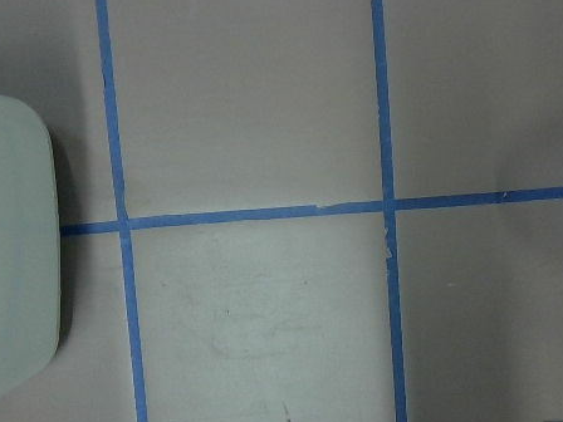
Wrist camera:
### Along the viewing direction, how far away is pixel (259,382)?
It's roughly 523 millimeters from the lens.

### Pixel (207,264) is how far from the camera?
The depth is 522 millimeters.

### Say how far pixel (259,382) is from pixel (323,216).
I'd say 161 millimeters.

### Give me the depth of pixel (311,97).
I'd estimate 503 millimeters.

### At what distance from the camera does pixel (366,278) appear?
Roughly 507 millimeters.

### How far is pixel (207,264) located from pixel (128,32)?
212 millimeters or so.

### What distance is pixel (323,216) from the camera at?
Roughly 508 millimeters from the viewpoint.

